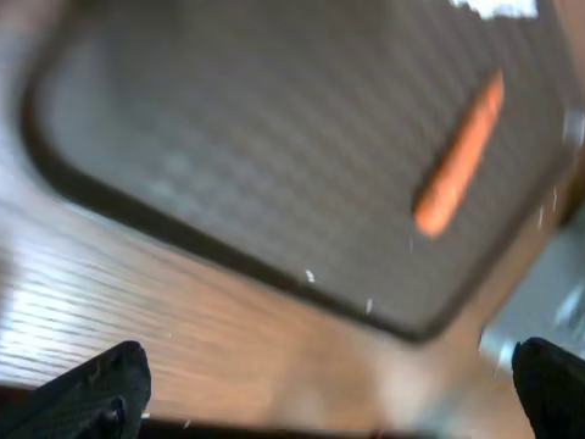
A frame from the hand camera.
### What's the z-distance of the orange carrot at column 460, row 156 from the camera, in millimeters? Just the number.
319

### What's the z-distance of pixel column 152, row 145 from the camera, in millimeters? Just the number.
221

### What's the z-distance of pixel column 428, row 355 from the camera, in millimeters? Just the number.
441

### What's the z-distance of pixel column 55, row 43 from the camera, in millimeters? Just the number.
183

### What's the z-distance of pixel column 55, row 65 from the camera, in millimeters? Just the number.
188

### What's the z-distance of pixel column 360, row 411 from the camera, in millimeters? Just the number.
425

